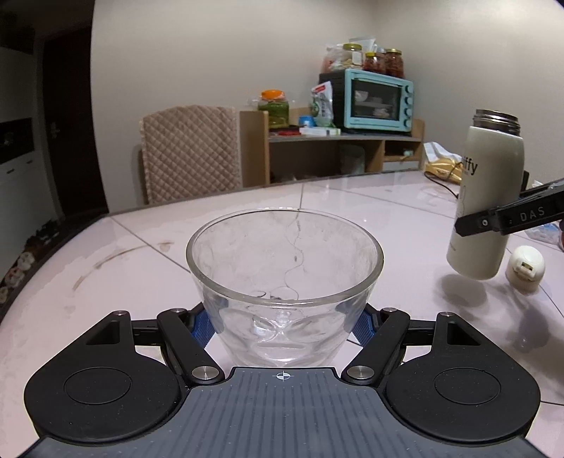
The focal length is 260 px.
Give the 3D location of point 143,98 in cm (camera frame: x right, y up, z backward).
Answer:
(-62.9, 60.2, -97.7)

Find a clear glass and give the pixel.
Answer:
(284, 282)

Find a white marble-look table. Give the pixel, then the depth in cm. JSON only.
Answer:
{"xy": [148, 268], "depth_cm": 29.5}

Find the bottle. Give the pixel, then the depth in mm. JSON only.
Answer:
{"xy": [485, 204], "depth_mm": 181}

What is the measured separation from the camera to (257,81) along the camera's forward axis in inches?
44.84

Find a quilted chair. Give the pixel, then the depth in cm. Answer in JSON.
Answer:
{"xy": [192, 155], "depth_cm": 104.0}

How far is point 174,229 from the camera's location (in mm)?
388

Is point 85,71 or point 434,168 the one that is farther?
point 85,71

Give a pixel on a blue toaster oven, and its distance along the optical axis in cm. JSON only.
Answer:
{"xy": [374, 99], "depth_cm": 112.1}

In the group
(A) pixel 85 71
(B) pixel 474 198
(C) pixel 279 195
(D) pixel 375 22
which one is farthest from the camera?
(A) pixel 85 71

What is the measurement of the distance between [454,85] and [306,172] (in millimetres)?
903

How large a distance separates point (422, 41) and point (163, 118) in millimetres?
1316

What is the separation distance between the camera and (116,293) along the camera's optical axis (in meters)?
0.248

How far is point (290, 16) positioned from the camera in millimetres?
1036

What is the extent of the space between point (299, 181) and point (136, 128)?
89.9 centimetres

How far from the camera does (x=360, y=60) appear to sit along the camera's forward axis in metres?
0.995

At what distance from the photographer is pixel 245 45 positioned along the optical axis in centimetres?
104.2

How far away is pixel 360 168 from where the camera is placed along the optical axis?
4.029 ft

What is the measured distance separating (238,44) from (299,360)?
1340 millimetres

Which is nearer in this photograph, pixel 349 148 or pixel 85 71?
pixel 349 148

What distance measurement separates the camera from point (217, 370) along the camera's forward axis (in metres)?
0.063

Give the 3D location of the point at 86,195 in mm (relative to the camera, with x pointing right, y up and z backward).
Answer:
(-2003, 352, -2152)
